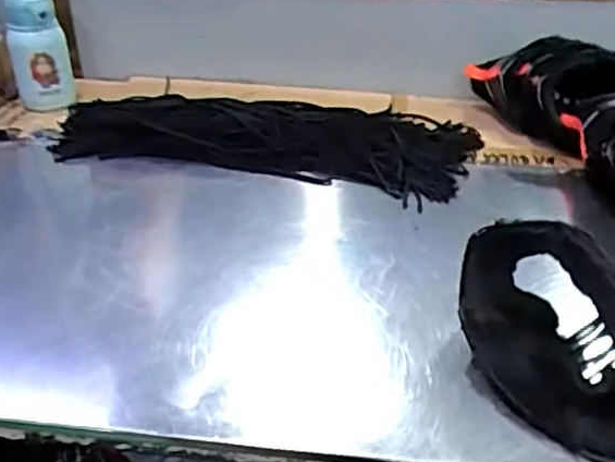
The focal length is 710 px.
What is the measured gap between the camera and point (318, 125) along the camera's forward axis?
2.897ft

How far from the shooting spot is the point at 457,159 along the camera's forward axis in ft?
2.806

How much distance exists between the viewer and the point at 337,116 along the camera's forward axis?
0.891 metres

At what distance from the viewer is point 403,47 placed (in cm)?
112.0

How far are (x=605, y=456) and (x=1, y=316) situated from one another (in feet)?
1.839

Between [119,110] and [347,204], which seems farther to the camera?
[119,110]

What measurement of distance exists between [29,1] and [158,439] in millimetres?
728

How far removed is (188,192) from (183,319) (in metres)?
0.257

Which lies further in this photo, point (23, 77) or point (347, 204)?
point (23, 77)

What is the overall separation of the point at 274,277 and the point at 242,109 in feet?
1.052

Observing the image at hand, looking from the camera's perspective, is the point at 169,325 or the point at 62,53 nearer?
the point at 169,325

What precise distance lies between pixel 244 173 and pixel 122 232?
0.541 ft

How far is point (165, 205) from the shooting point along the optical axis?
0.857 metres

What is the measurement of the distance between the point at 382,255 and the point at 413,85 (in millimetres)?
567

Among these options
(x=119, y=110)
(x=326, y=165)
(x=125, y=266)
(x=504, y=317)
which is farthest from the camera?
(x=119, y=110)

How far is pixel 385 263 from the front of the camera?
70.2cm

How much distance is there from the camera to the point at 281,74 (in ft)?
4.075

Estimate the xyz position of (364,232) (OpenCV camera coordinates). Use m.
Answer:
(0.061, 0.002, 0.762)

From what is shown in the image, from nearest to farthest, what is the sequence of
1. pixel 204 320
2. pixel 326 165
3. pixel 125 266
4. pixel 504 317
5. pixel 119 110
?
pixel 504 317, pixel 204 320, pixel 125 266, pixel 326 165, pixel 119 110

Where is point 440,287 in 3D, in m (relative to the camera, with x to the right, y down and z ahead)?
(0.125, 0.053, 0.667)

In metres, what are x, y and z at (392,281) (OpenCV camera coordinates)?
(0.081, 0.049, 0.679)

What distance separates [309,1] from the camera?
3.365ft

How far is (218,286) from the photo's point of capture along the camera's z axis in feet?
2.294
